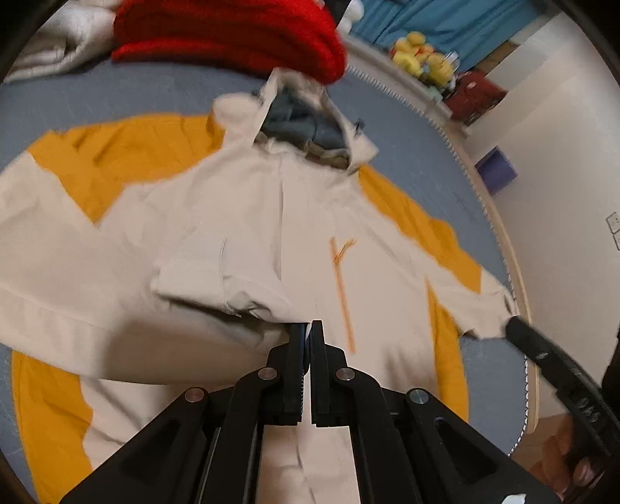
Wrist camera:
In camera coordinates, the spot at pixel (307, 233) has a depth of 26.9 centimetres.
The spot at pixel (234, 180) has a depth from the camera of 25.0 centimetres.
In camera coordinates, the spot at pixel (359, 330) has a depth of 24.9 centimetres.
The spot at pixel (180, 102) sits 29.8 centimetres from the camera.
